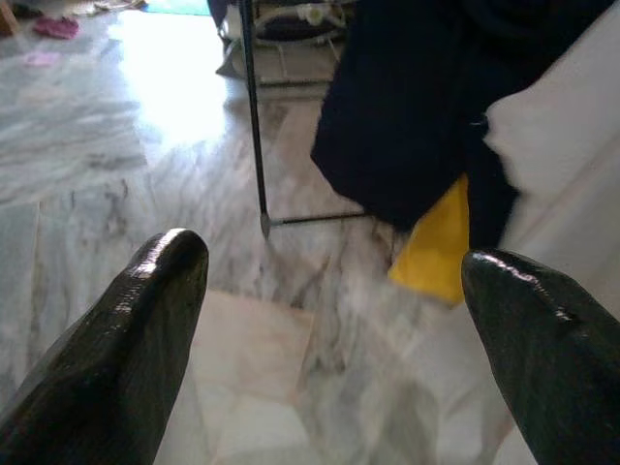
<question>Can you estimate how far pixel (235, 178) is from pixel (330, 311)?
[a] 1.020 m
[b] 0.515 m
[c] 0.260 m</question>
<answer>[b] 0.515 m</answer>
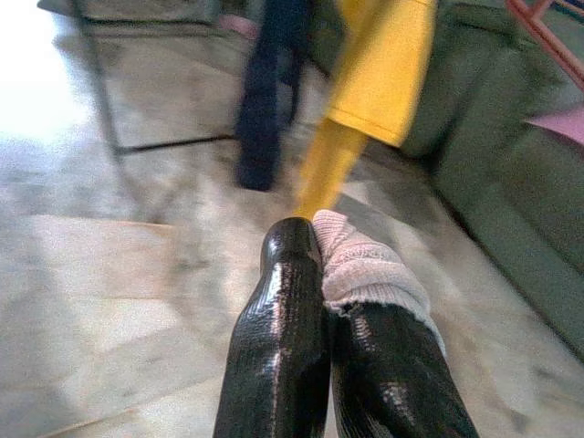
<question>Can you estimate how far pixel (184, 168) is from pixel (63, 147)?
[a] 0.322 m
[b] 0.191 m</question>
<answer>[a] 0.322 m</answer>
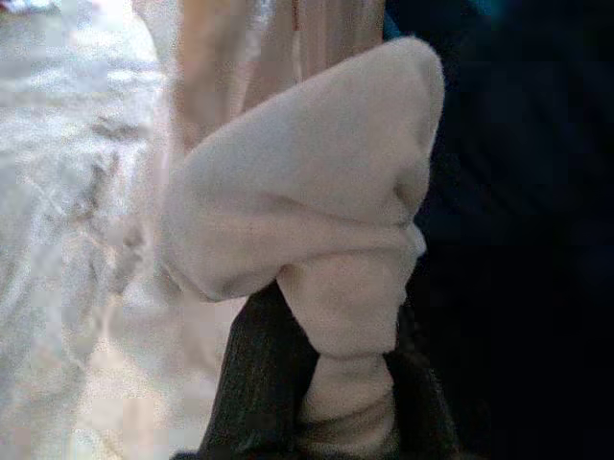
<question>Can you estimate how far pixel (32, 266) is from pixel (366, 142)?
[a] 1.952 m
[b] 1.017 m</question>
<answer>[b] 1.017 m</answer>
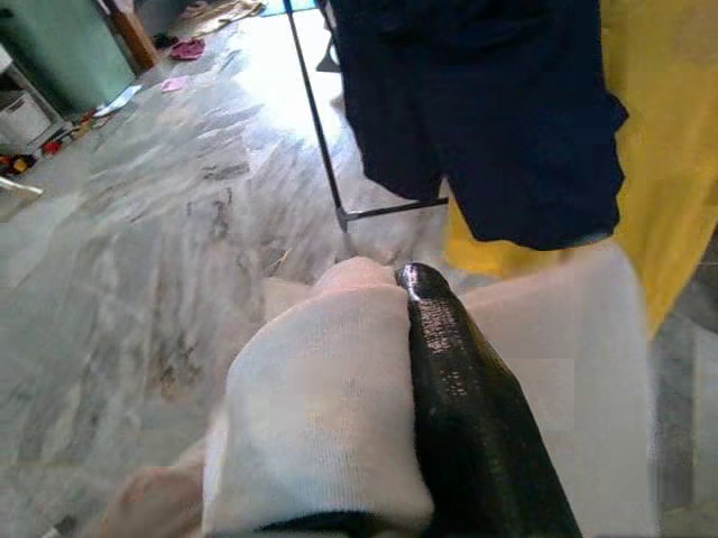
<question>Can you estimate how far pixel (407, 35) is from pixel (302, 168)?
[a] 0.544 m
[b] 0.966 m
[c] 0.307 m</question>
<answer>[b] 0.966 m</answer>
